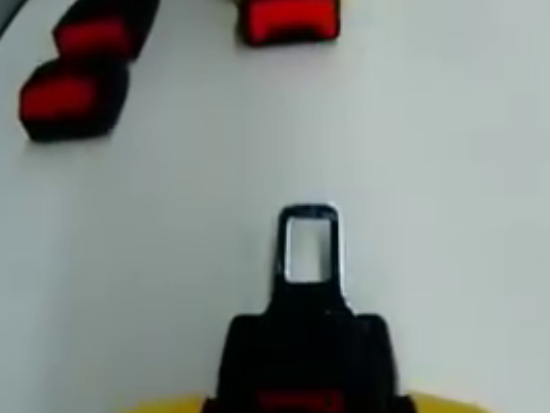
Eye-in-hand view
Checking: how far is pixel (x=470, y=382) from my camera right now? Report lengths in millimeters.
about 124 millimeters
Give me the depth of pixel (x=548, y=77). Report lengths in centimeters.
about 19.3 centimeters
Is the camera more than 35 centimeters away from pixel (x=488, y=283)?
no
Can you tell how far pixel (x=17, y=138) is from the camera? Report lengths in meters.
about 0.209 meters
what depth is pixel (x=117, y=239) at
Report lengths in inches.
about 6.6 inches
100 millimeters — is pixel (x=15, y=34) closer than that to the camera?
no
